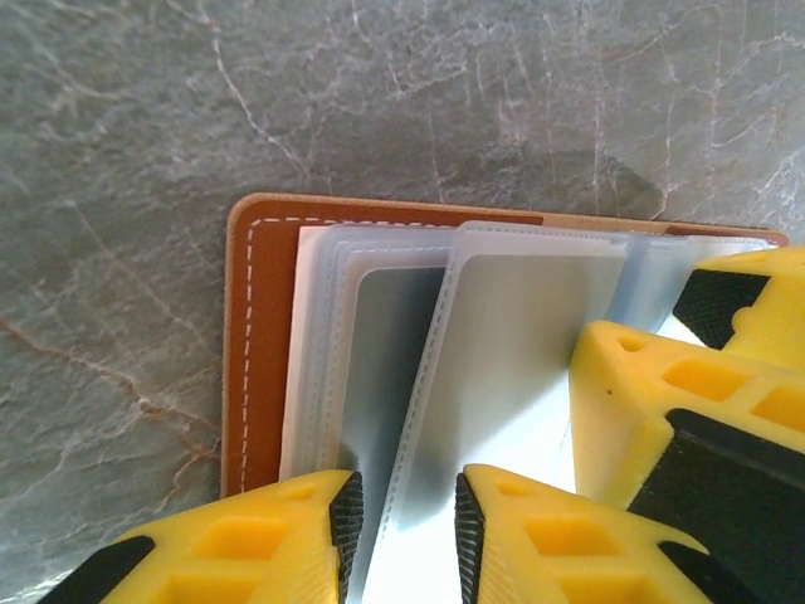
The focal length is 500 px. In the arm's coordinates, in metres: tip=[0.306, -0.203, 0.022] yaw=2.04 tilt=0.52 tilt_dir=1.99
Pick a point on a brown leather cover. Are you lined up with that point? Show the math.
Brown leather cover: pixel (267, 220)
Spot straight below the gripper: (394, 475)
Gap right in the image ≈ -0.015 m
Gap up in the image ≈ 0.052 m
Image right, in the arm's axes = (cos(yaw), sin(yaw)) = (cos(2.04), sin(2.04)) = (-0.452, 0.892)
Image up, in the arm's axes = (-sin(yaw), cos(yaw)) = (-0.892, -0.452)
Move = gap right · image right + gap up · image up = -0.015 · (-0.452, 0.892) + 0.052 · (-0.892, -0.452) = (-0.040, -0.037) m
Goal = tip + move = (0.306, -0.203) + (-0.040, -0.037) = (0.266, -0.240) m
Distance to move = √((-0.040)² + (-0.037)²) = 0.054 m
Lined up (within 0.02 m)? 0.054 ≥ 0.02, so no
